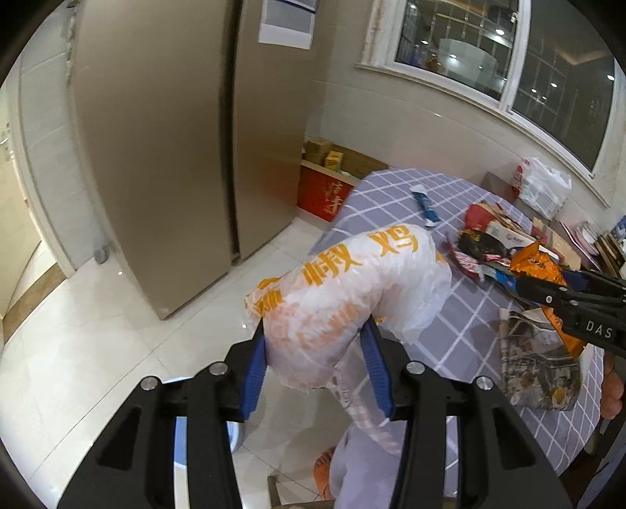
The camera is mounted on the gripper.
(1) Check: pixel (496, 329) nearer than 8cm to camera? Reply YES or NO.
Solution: NO
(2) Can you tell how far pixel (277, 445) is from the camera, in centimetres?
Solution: 59.6cm, roughly.
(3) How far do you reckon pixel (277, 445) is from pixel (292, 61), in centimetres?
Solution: It's about 132.6cm.
